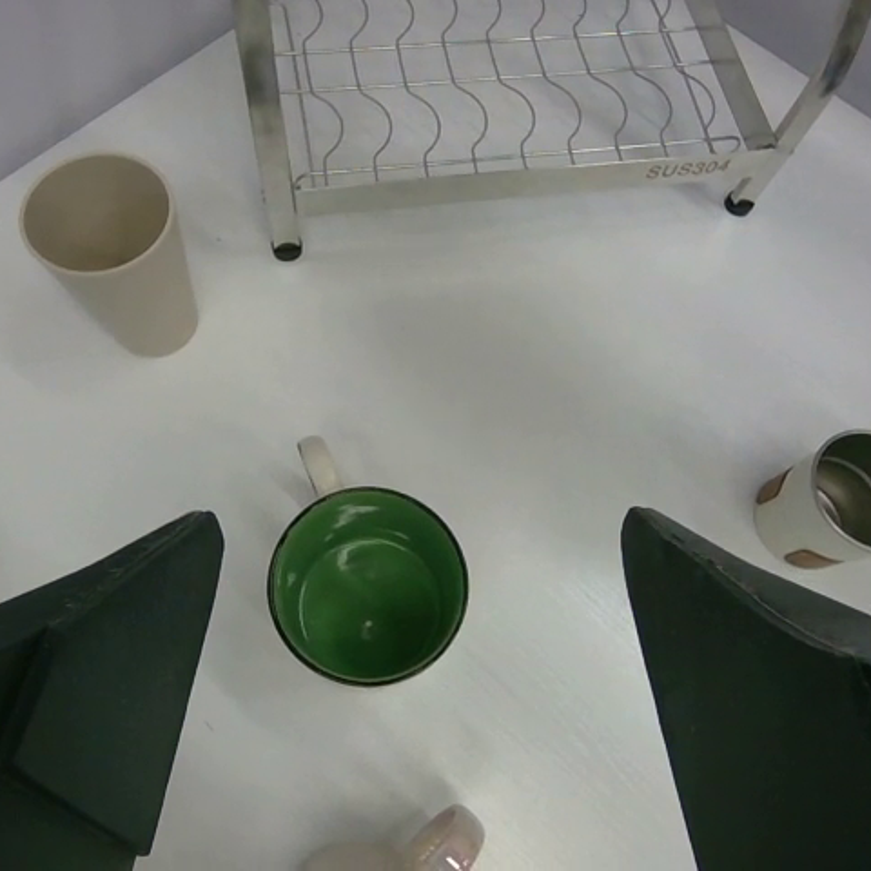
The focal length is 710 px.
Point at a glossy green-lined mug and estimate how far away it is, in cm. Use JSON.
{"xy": [365, 576], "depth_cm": 46.0}
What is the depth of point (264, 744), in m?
0.429
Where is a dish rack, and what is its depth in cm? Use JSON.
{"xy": [387, 104], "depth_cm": 55.2}
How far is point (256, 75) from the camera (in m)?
0.406
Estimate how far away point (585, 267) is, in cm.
56.5
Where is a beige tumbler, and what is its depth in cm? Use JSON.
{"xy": [100, 222], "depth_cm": 45.8}
